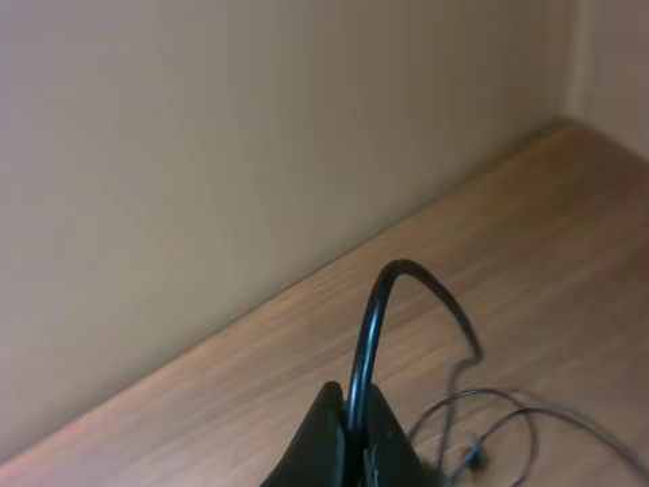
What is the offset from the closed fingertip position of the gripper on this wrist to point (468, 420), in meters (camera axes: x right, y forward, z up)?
(0.130, 0.309, -0.132)

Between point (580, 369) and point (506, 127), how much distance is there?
0.316 m

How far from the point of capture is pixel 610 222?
469 mm

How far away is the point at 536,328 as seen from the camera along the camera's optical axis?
1.416 feet

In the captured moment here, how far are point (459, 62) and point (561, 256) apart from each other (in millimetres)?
240

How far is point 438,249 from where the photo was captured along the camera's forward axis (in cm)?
53.0

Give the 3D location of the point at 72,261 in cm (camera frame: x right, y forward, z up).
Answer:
(-24.2, 43.7, -1.8)

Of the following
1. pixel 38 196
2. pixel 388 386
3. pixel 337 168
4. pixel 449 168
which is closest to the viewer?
pixel 38 196

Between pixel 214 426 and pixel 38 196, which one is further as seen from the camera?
pixel 214 426

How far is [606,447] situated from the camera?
1.157 ft

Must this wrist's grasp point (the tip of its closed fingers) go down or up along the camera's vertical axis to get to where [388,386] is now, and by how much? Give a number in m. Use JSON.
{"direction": "down", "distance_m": 0.114}

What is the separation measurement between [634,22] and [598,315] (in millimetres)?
306

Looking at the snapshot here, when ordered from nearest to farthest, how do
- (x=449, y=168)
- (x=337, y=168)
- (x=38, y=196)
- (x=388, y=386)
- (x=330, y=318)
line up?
(x=38, y=196), (x=388, y=386), (x=337, y=168), (x=330, y=318), (x=449, y=168)

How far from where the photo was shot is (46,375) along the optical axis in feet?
1.702

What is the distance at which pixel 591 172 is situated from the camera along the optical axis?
517 millimetres

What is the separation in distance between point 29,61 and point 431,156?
1.332 feet

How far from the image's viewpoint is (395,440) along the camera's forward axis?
2.61 inches

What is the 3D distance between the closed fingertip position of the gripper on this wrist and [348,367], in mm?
398

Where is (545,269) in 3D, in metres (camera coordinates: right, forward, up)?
(0.243, 0.465, -0.029)

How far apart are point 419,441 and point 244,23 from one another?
39.9 cm

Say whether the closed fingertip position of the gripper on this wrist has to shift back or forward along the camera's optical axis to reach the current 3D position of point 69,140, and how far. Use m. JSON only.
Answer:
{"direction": "forward", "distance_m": 0.268}

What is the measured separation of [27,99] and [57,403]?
0.393 m

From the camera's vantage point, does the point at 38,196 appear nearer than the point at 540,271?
Yes

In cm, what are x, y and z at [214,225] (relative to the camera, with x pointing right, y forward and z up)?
(-11.6, 47.5, 1.9)

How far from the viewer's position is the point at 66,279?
0.446m

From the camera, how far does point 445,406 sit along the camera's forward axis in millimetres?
418

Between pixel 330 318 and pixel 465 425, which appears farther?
pixel 330 318
